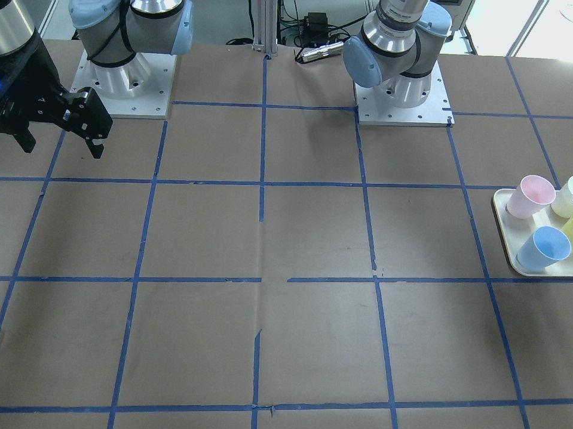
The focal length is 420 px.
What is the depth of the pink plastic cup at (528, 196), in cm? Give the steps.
Actual size ≈ 6.4 cm
Edge pixels: (520, 183), (536, 209)
Size in pixels = sqrt((536 - 520)^2 + (209 - 183)^2) = 31 px
Depth = focal length * actual size / size in pixels = 420 * 6.4 / 31 = 86.7 cm
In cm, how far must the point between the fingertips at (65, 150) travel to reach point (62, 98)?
10.6
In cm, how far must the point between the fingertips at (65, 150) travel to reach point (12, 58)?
17.4
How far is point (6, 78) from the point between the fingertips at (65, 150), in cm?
17.4
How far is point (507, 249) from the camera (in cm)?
90.9
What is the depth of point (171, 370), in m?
0.759
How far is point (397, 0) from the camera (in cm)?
77.4
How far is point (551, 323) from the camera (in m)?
0.836
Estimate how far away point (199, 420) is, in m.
0.718
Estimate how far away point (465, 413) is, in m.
0.742
